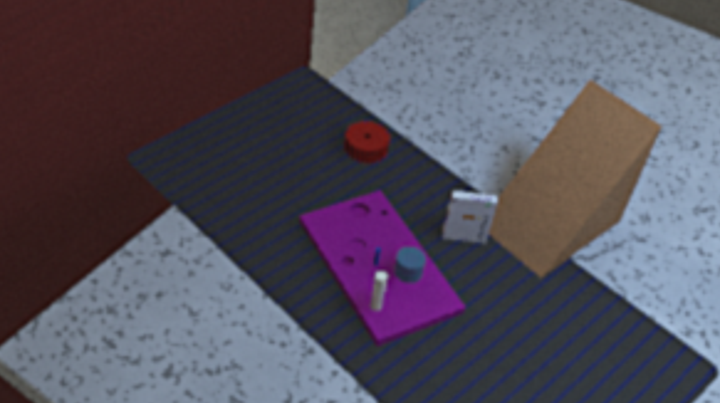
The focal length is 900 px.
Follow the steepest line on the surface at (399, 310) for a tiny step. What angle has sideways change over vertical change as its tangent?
90 degrees
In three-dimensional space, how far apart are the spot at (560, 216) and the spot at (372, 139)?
0.21 m
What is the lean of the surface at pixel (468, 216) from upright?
0 degrees
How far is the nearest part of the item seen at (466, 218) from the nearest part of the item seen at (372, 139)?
0.11 m
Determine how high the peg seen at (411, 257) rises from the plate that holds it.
0.02 m
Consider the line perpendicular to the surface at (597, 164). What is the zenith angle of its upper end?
47 degrees
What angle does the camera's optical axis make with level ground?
46 degrees
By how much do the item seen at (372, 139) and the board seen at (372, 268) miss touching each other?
0.05 m
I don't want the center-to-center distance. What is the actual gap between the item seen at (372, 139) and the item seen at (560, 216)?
0.13 m
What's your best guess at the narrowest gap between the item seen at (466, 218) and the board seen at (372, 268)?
0.03 m
